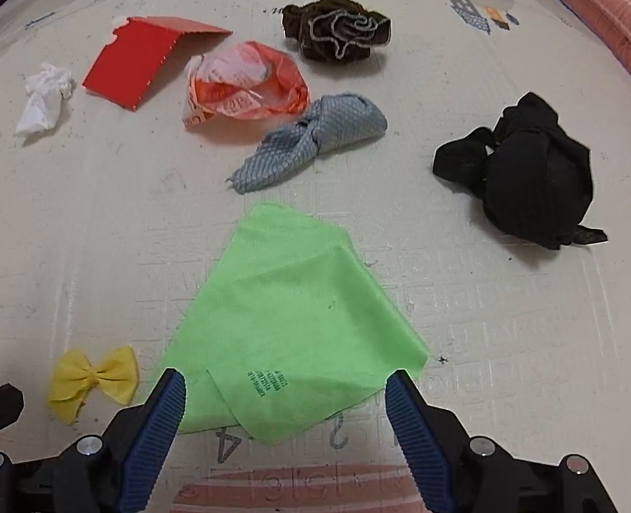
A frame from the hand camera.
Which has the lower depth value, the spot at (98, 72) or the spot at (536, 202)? Measured from the camera, the closer of the spot at (98, 72) and the spot at (536, 202) is the spot at (536, 202).
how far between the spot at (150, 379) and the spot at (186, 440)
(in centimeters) Going straight from the spot at (150, 379) to the spot at (186, 440) covers 4 cm.
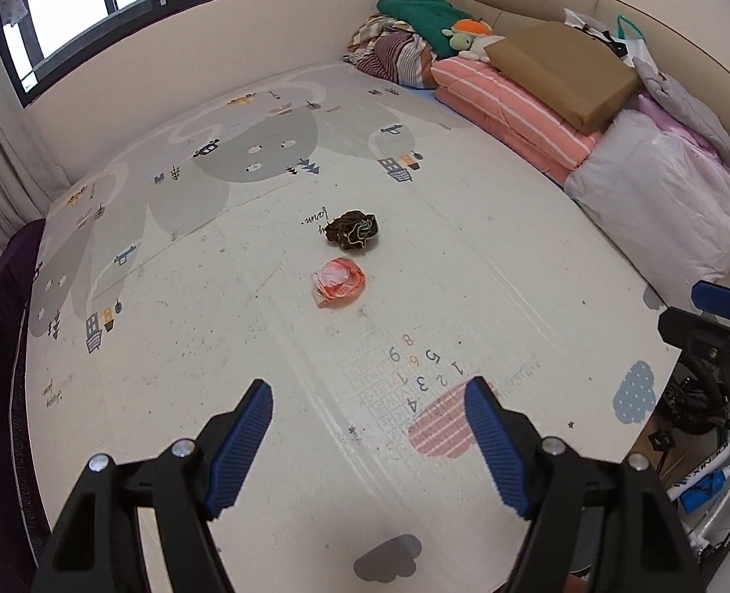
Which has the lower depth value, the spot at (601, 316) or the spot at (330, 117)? Measured from the camera, the closer of the spot at (601, 316) and the spot at (330, 117) is the spot at (601, 316).
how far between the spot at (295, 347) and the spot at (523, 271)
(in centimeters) Going straight from the spot at (295, 347) to the spot at (523, 271) covers 46 cm.
